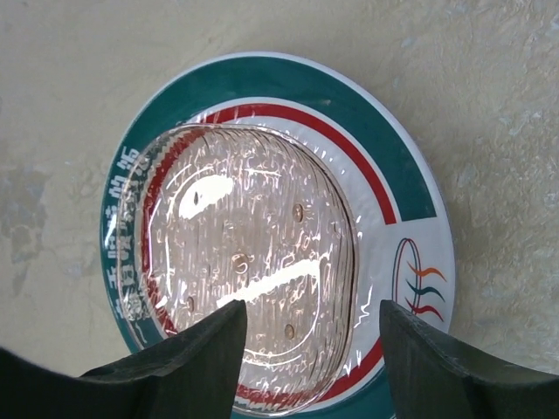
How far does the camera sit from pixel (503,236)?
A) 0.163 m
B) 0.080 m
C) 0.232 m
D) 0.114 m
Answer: A
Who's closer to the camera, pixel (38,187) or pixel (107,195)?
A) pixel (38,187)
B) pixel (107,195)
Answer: B
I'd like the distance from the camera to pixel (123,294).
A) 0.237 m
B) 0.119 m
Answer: A
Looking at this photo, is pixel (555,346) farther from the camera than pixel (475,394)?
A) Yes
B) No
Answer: A
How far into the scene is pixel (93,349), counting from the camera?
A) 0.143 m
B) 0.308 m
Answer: B
